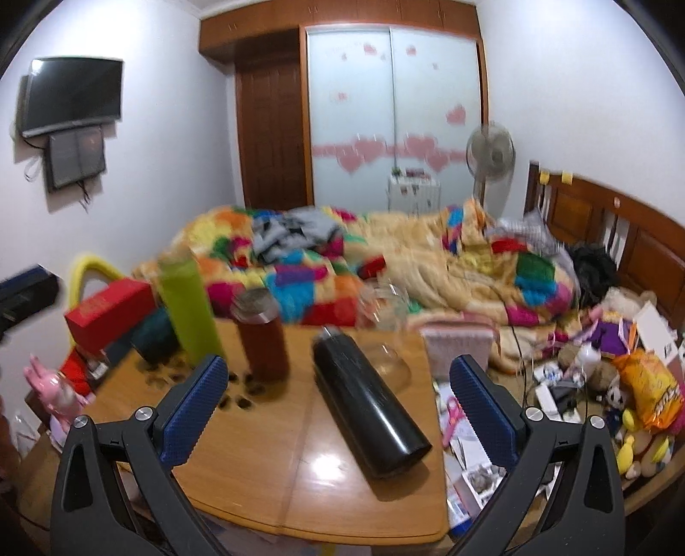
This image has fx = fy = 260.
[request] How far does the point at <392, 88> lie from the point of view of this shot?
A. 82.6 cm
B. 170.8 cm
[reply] B
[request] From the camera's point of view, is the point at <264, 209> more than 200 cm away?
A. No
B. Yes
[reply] B
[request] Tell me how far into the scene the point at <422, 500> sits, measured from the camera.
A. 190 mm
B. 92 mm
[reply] A
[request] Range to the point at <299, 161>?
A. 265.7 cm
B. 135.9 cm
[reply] A
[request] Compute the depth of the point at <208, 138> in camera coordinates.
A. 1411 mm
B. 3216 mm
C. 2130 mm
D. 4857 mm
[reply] C
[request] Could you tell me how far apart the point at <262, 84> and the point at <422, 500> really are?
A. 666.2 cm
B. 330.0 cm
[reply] B
